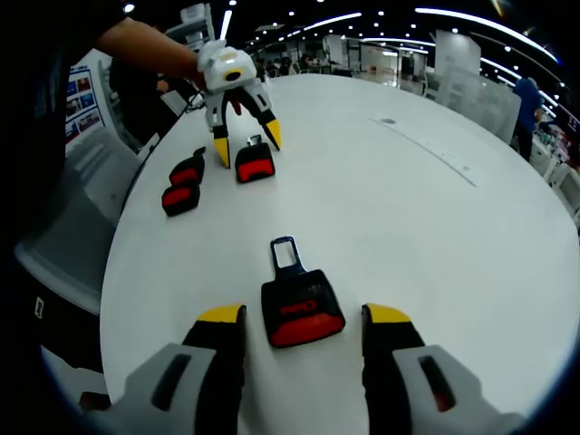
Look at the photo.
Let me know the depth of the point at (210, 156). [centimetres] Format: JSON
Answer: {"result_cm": 32.5}
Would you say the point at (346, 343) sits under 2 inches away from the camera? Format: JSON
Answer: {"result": false}
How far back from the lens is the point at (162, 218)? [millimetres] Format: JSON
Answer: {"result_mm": 222}
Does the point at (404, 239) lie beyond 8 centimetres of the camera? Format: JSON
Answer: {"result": true}
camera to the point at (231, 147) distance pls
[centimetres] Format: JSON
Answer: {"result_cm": 33.7}
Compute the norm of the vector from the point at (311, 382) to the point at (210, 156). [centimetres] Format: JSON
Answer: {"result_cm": 37.3}
